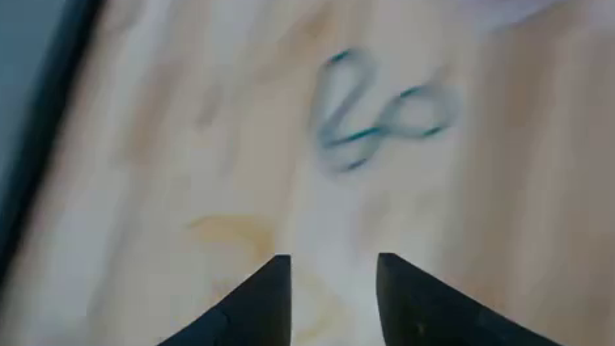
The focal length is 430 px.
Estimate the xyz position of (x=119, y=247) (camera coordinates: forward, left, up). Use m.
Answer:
(0.301, 0.137, -0.054)

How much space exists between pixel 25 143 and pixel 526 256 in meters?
0.374

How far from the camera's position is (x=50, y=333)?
303 mm

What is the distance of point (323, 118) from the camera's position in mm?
271

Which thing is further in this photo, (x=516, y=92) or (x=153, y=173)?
(x=153, y=173)

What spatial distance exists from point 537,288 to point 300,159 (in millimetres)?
148

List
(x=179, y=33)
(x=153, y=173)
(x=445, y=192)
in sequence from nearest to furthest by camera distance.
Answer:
(x=445, y=192) < (x=153, y=173) < (x=179, y=33)

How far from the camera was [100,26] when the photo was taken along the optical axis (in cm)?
37.7

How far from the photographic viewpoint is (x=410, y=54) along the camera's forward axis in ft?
0.858

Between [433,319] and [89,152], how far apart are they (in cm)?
33.5

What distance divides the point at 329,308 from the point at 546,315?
0.108 m

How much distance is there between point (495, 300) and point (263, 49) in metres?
0.217

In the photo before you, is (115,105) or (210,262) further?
(115,105)

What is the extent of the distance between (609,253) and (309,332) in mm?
154

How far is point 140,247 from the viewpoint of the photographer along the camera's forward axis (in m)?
0.295

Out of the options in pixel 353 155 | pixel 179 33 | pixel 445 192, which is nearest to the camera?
pixel 445 192

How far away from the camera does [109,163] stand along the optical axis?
1.076ft

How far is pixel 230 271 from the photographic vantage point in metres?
0.264

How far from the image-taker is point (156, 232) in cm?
29.3

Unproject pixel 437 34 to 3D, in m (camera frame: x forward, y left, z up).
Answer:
(0.259, -0.077, 0.082)

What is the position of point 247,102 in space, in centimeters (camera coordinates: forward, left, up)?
(29.5, 4.1, 4.8)

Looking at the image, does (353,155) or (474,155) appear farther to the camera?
(353,155)

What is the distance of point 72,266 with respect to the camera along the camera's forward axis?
312 mm
